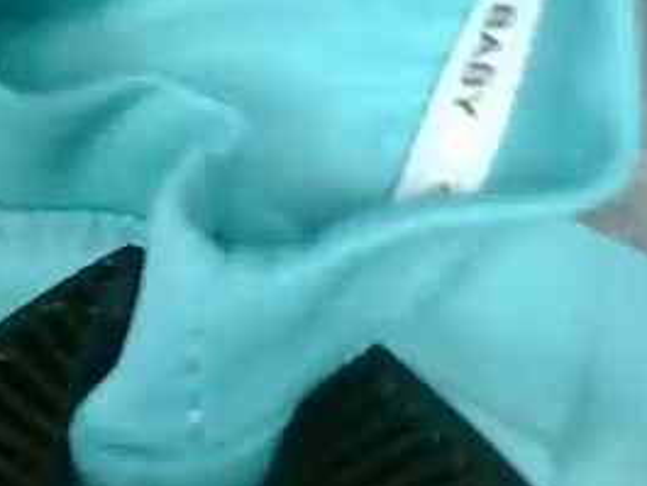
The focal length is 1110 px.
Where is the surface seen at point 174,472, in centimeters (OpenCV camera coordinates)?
(-1.4, 2.2, 10.8)

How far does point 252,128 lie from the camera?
0.123m

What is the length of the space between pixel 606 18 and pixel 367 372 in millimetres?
46

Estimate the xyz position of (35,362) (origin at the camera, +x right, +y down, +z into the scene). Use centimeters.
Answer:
(-2.8, 1.2, 10.9)

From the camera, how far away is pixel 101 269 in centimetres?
12.3

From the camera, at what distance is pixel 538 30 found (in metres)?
0.122

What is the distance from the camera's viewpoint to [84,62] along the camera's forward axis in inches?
4.80

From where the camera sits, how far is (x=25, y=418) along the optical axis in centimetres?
10.2

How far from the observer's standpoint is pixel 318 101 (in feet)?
0.403

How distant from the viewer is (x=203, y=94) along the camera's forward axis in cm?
12.2

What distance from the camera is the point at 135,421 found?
10.6cm

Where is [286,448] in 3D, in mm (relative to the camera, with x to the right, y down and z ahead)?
(-4, 19, 107)

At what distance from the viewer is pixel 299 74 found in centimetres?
12.2
